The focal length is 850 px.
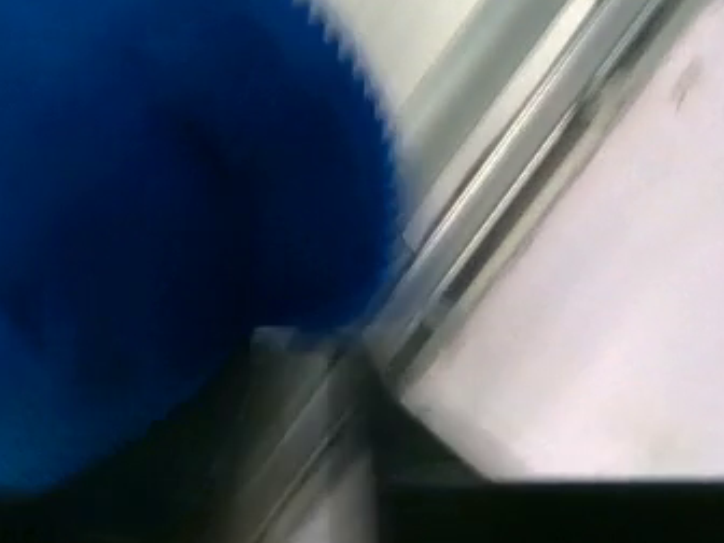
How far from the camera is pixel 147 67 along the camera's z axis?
0.481 feet

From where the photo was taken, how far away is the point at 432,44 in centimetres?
17.4

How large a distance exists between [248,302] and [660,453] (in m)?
0.133

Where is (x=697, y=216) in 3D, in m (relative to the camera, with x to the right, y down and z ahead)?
(0.083, -0.014, 0.212)

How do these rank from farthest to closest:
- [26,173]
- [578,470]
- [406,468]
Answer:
[578,470] → [26,173] → [406,468]

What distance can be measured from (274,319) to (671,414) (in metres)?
0.123

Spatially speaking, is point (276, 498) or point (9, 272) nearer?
point (9, 272)

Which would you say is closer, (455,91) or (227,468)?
(227,468)

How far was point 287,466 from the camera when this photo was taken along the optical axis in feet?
0.670

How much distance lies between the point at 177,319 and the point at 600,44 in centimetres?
11.2

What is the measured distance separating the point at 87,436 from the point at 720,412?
0.174 metres

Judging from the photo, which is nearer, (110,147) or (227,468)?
(227,468)

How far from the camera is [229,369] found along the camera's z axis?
0.399 ft

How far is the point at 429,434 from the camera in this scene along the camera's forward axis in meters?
0.098

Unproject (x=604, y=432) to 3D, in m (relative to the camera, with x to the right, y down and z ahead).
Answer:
(0.065, 0.043, 0.228)

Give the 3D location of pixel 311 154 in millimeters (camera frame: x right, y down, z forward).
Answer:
(-10, -24, 170)

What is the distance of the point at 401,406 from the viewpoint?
107mm

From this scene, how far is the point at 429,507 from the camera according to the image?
3.6cm

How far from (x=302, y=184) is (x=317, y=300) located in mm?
24

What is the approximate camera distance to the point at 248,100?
6.30 inches

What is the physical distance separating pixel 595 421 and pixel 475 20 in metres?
0.111

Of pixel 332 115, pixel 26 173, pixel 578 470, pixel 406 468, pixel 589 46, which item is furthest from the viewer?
pixel 578 470

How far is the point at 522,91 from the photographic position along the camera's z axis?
0.621 ft
